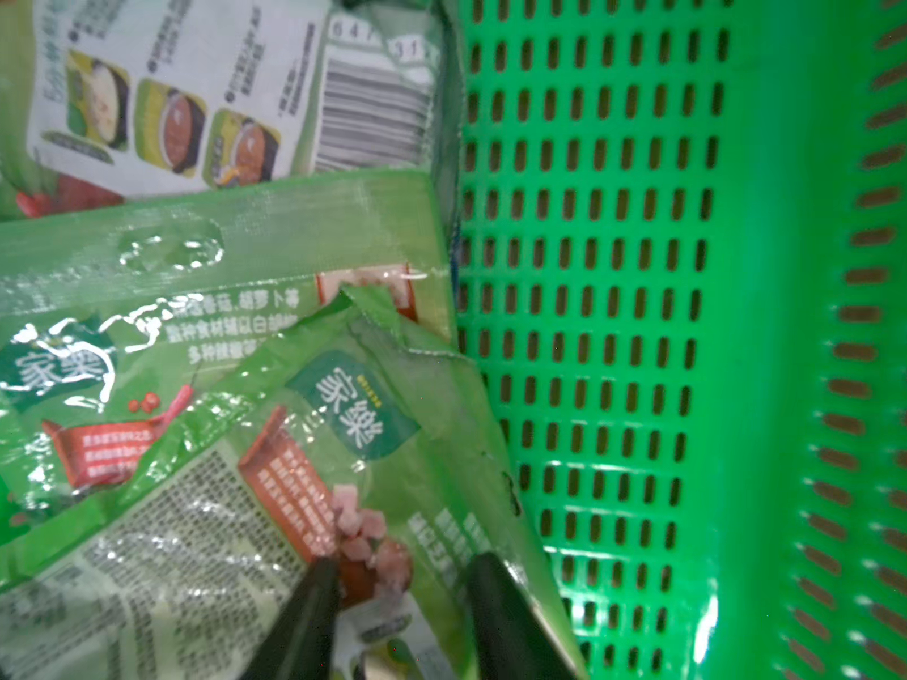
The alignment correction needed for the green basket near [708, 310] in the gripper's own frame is 8 cm right and 5 cm up.
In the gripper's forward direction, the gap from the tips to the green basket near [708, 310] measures 3 cm.
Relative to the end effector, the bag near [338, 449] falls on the left.
